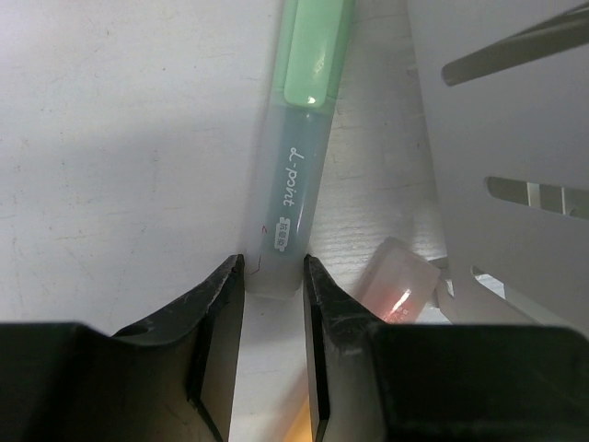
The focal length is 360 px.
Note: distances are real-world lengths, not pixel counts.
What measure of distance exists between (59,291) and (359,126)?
0.463 feet

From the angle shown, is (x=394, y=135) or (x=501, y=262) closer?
(x=501, y=262)

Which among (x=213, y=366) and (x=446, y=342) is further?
(x=213, y=366)

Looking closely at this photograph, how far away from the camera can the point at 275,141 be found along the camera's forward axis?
0.433ft

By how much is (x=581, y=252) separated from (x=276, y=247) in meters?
0.092

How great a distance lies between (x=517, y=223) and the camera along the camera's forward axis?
0.088m

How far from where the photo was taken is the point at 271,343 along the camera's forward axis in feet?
0.523

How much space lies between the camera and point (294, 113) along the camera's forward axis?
0.421 feet

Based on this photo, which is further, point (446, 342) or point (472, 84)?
point (472, 84)

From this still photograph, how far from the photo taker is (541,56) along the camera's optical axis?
7.0 centimetres

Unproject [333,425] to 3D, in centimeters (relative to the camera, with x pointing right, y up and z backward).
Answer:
(0.8, -3.7, -6.5)

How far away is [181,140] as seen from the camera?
14.0 cm

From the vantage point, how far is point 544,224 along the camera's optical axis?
7.8 centimetres

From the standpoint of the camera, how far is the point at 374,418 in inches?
1.43

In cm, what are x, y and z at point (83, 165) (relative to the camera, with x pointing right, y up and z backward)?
(-8.0, 2.3, -14.0)

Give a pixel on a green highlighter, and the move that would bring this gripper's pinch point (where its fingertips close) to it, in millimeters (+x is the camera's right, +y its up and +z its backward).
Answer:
(298,157), offset (9, 41, 17)

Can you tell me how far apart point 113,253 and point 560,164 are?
149 millimetres

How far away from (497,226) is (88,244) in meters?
0.147
